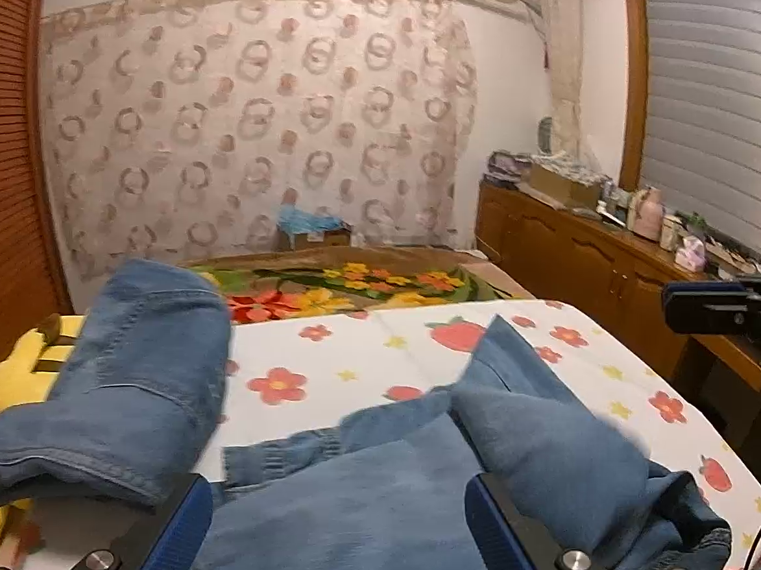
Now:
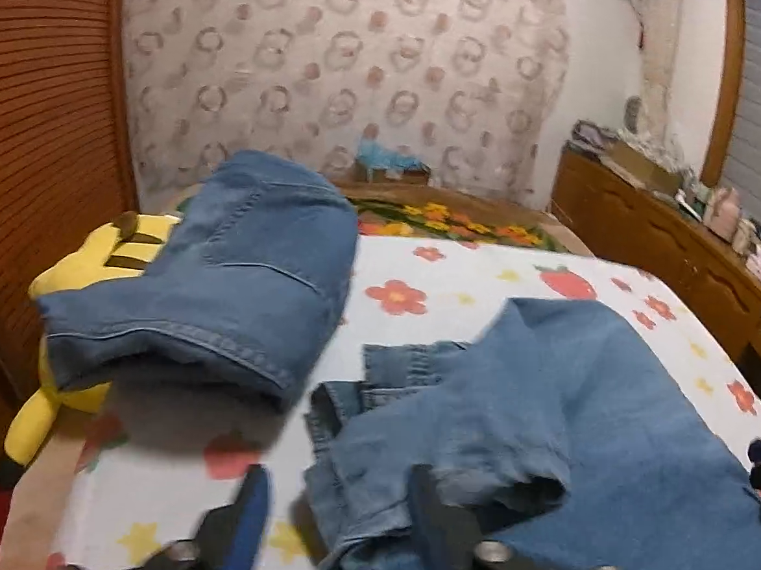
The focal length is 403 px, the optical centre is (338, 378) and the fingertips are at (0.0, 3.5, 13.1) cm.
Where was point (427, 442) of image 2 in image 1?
[272, 531]
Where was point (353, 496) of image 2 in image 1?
out of view
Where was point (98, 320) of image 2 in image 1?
[4, 447]
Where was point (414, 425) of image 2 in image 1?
[261, 516]
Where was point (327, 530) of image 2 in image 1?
out of view
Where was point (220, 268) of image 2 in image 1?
[99, 390]
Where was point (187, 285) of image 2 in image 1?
[73, 410]
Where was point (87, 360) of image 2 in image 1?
[0, 482]
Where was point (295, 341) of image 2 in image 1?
[159, 455]
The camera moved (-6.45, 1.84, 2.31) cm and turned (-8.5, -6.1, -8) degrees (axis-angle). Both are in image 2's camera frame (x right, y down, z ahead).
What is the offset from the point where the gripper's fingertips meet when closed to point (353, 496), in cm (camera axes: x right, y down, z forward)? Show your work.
In image 1: out of view, so can't triangulate
Depth by eye ≈ 16.6 cm
Right of the camera = (x - centre x) · depth / focal length = (353 - 338) · 16.6 / 403 = 0.6 cm
Down from the camera = (y - centre y) · depth / focal length = (496 - 378) · 16.6 / 403 = 4.9 cm
From the fingertips = (right, down, depth) - fingertips = (0.6, 4.9, 16.6) - (0.0, 3.5, 13.1) = (0.6, 1.4, 3.5) cm
If I closed now, would that point be between the fingertips? no
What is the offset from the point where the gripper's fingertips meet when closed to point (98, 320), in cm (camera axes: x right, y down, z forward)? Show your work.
In image 1: (4, 447)
Lens distortion: too large to triangulate
Depth by eye ≈ 19.5 cm
Right of the camera ≈ -13.4 cm
Down from the camera ≈ -3.3 cm
From the fingertips = (right, down, depth) - fingertips = (-13.4, -3.3, 19.5) - (0.0, 3.5, 13.1) = (-13.4, -6.8, 6.4) cm
If I closed now, would that point be between the fingertips? no
